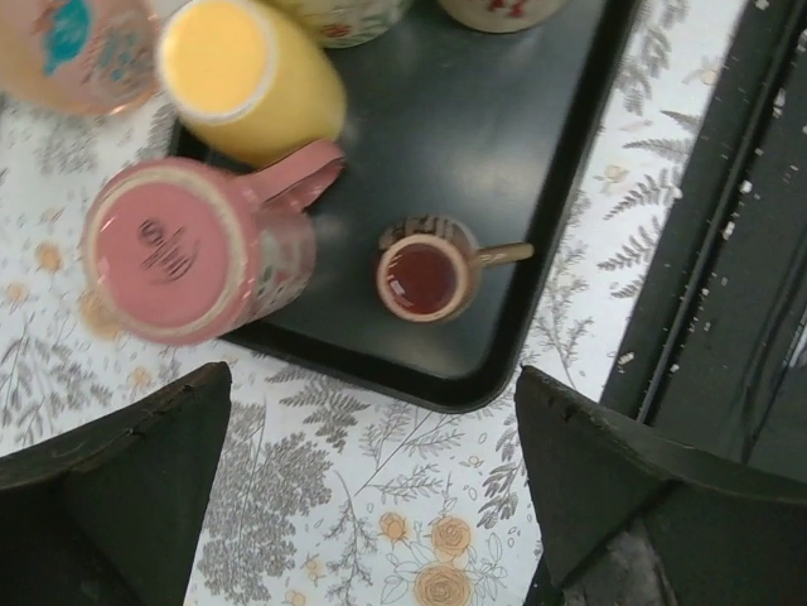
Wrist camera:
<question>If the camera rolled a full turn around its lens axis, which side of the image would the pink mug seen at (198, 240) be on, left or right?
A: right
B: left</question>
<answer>B: left</answer>
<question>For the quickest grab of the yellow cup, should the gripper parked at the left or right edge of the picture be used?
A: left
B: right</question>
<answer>A: left</answer>
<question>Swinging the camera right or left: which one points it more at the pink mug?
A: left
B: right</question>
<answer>A: left</answer>
